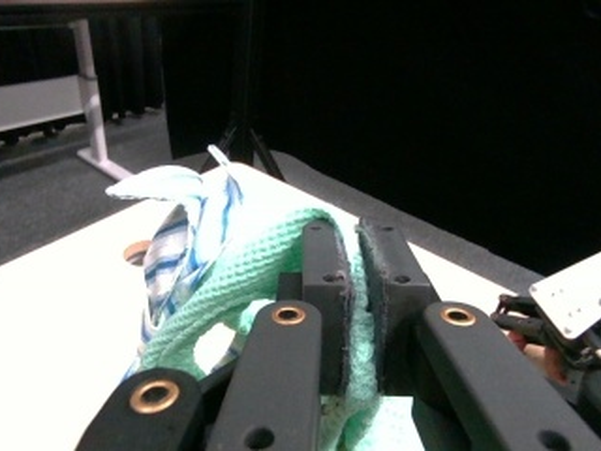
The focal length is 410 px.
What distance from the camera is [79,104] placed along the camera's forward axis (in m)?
1.70

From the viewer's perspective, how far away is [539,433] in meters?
0.05

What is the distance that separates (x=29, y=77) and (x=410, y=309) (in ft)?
6.51

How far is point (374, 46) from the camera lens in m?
1.23

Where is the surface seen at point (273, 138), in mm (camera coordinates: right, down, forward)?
(-108, -352, 1641)

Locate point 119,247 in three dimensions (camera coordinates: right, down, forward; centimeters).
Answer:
(-20.9, 2.5, 47.5)

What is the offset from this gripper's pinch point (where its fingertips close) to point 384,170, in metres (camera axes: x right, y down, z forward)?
(0.265, -0.191, 1.234)

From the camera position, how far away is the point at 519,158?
1.06 metres

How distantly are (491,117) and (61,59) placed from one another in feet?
5.46

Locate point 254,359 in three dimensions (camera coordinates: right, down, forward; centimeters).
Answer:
(-0.7, 2.0, 6.1)

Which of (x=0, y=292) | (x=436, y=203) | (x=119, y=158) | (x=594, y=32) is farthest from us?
(x=119, y=158)

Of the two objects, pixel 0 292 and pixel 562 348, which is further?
pixel 0 292

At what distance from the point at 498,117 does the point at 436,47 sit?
0.26m

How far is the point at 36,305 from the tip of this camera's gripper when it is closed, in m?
0.39

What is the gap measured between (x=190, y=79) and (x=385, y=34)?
746 millimetres

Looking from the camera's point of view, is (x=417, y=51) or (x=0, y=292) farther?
(x=417, y=51)

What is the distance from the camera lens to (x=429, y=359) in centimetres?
6.9

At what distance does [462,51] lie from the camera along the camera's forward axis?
41.99 inches

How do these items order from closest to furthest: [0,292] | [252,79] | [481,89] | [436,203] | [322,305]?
[322,305] < [0,292] < [481,89] < [436,203] < [252,79]

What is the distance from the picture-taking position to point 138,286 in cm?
42.9

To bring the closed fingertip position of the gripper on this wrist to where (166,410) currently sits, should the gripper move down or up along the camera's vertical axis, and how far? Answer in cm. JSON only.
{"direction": "down", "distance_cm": 1.8}

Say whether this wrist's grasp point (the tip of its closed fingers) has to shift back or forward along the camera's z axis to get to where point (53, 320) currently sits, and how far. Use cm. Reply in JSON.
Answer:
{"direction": "forward", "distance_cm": 26.9}

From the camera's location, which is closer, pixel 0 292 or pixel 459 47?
pixel 0 292

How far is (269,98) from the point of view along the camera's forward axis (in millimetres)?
1586

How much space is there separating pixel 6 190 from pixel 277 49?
118.8 cm

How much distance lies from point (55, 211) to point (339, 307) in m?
1.74

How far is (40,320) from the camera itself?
0.38 m
